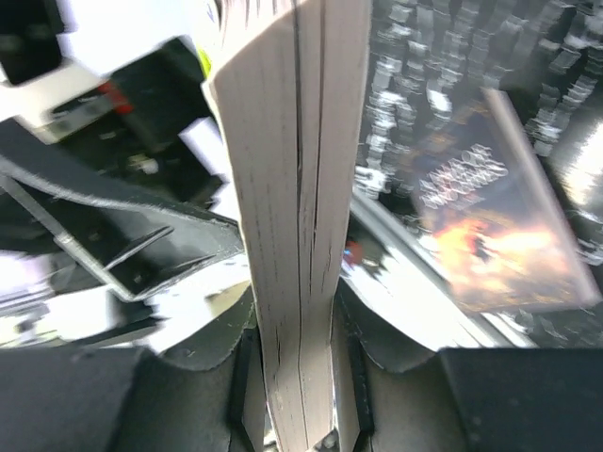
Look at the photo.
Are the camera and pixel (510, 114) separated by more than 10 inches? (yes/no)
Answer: Yes
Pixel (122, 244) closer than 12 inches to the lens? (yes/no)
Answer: Yes
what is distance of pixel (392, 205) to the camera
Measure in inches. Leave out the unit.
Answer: 20.8
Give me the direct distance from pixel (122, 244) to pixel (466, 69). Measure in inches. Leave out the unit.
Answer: 14.4
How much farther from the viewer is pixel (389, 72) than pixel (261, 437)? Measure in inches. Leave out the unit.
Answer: 14.7
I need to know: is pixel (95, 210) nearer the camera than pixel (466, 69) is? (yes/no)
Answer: Yes
